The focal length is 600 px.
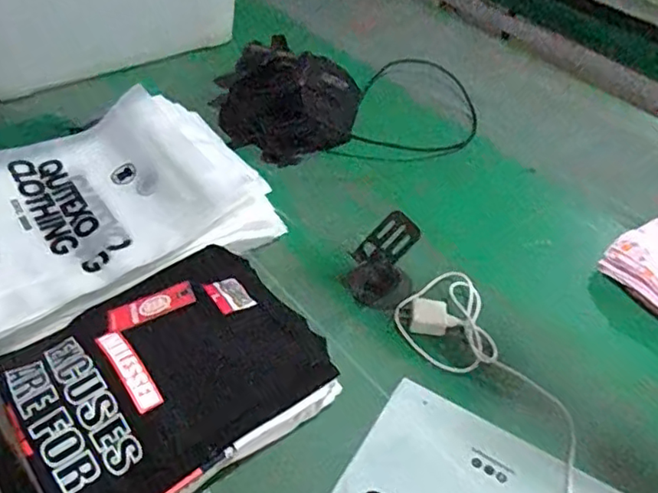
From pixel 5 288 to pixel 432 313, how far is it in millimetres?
503

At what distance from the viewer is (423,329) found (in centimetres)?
73.1

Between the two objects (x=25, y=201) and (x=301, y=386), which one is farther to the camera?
(x=25, y=201)

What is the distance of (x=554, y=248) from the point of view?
88.3cm

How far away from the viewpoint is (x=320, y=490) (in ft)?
1.90

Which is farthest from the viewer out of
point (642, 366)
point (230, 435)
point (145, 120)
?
point (145, 120)

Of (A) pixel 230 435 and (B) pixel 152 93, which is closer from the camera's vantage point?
(A) pixel 230 435

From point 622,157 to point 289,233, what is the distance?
661mm

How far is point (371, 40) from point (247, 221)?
36.99 inches

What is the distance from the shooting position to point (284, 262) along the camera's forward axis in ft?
2.68

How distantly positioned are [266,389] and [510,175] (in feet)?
2.04

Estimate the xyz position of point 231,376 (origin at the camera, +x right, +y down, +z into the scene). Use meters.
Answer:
(-0.095, 0.127, 0.580)

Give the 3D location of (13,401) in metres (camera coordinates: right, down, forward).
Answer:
(-0.292, 0.143, 0.550)

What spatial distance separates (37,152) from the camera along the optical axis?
0.86 meters

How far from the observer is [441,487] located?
593 millimetres

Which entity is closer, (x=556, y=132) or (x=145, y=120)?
(x=145, y=120)

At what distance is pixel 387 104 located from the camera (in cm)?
110.7

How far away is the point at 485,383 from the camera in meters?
0.69

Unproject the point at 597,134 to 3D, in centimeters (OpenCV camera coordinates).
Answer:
(52.8, -22.1, 117.4)

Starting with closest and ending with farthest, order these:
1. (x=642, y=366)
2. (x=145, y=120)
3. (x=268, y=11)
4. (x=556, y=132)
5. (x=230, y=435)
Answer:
1. (x=230, y=435)
2. (x=642, y=366)
3. (x=145, y=120)
4. (x=556, y=132)
5. (x=268, y=11)

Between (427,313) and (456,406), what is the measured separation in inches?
4.80

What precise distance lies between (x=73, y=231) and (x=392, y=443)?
1.552 feet

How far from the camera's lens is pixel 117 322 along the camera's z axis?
0.61 metres
